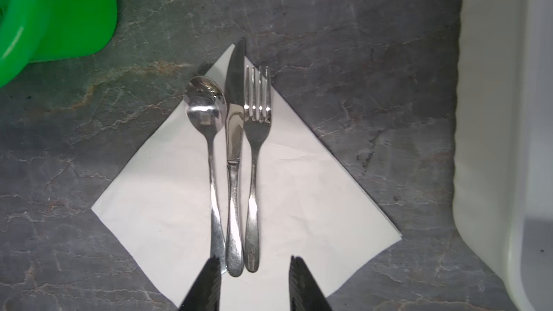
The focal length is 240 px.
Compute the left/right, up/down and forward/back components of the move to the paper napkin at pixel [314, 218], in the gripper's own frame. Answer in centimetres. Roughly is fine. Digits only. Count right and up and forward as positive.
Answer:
[5, -6, 9]
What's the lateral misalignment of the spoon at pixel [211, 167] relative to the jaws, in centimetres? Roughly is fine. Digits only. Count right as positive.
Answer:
-3
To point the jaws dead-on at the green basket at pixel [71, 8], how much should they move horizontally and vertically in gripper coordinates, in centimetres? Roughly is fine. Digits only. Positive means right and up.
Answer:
[-11, 9]
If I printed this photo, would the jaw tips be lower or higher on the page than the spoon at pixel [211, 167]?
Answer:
lower
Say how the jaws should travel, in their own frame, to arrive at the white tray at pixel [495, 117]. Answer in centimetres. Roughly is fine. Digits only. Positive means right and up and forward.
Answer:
[13, 4, 5]
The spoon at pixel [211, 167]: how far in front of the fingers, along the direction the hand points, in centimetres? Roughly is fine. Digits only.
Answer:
11
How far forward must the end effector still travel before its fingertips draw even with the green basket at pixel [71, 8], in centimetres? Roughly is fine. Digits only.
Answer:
10
